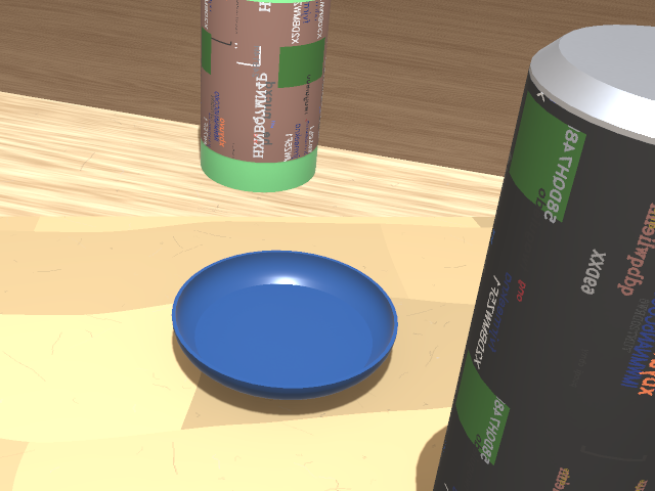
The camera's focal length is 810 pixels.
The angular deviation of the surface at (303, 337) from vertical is 90°.
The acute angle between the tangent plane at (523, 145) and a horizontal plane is 90°.
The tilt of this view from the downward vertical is 58°.
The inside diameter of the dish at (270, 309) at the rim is 3 inches.
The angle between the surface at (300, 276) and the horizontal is 43°.
